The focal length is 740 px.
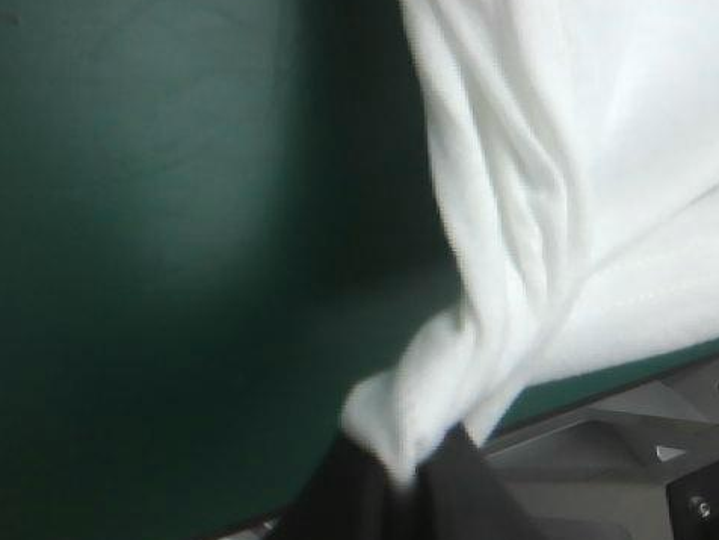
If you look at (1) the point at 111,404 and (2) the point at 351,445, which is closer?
(2) the point at 351,445

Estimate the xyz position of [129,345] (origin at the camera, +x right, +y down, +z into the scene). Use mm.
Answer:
(-53, 17, 176)

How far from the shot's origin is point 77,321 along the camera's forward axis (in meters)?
0.171

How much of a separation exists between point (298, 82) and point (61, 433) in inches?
3.83

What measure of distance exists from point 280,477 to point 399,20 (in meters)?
0.119

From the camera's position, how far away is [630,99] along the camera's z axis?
190 mm

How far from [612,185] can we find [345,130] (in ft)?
0.229

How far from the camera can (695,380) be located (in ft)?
1.679

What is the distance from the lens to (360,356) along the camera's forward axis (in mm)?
194

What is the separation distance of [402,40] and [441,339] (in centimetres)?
10.0

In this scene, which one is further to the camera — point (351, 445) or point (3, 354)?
point (3, 354)

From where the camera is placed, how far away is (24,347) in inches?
6.63

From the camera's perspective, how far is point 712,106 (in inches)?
7.93

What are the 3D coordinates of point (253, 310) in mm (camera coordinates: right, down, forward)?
(-26, 10, 184)

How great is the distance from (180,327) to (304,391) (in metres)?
0.035

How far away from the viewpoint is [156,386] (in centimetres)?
17.9

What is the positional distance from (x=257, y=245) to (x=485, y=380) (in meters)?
0.083

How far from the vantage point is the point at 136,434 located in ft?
0.589

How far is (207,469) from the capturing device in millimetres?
187

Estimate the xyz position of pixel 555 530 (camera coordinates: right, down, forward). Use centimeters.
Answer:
(9.8, 13.0, 37.2)
